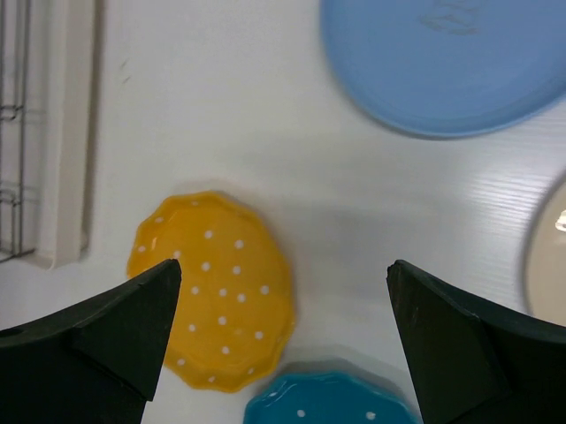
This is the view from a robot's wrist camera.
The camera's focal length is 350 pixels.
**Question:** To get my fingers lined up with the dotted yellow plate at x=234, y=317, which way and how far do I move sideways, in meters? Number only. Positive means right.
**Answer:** -0.049

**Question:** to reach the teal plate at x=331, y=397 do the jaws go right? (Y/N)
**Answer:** Y

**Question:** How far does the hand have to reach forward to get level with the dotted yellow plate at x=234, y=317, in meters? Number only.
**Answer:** 0.065

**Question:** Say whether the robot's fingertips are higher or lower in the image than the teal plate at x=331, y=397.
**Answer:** higher

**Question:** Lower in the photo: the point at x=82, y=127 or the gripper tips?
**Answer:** the gripper tips

